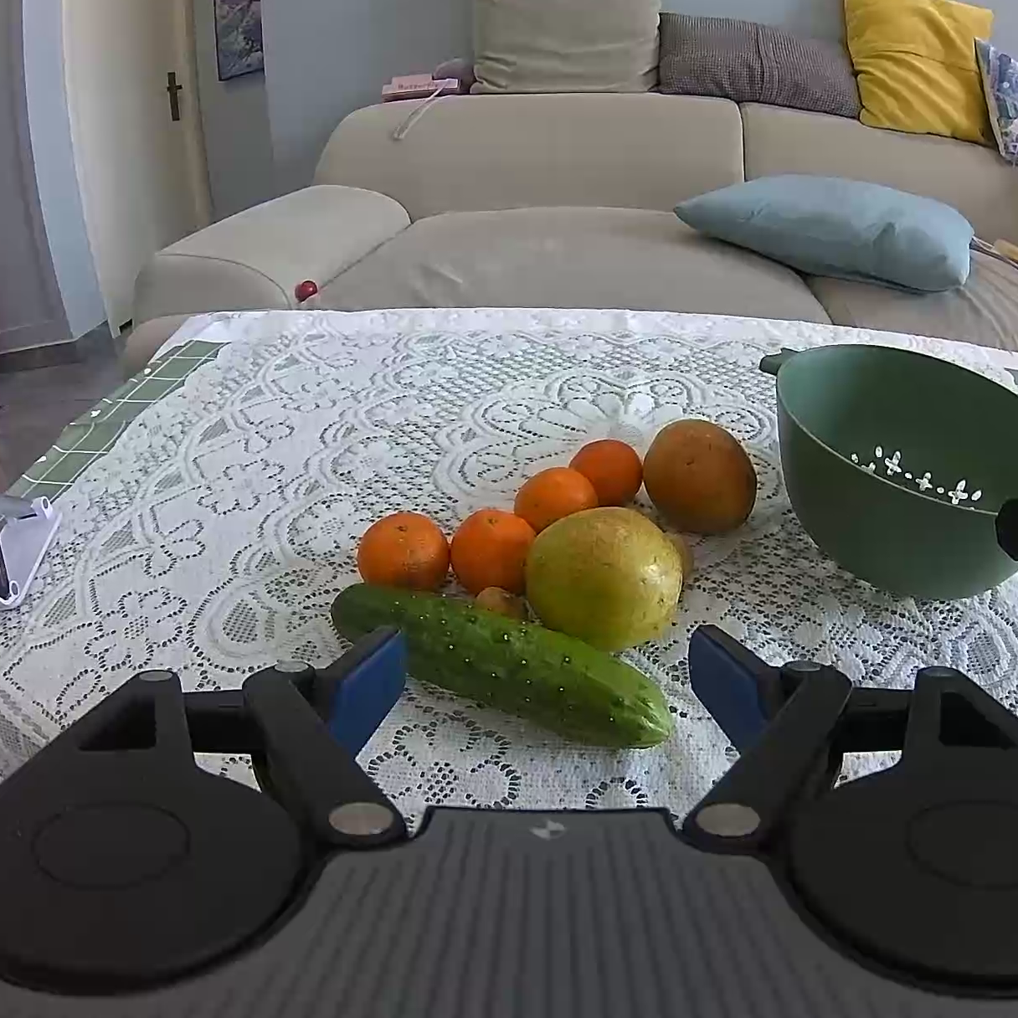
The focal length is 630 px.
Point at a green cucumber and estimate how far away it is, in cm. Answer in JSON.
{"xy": [532, 671], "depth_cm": 23.6}
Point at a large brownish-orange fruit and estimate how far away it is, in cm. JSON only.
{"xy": [699, 471], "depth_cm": 32.8}
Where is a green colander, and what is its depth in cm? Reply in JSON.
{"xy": [903, 453], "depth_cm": 39.6}
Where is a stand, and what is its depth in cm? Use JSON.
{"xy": [29, 528], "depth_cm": 34.9}
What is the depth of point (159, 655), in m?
0.277
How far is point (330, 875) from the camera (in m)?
0.051
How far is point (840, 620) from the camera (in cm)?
29.1
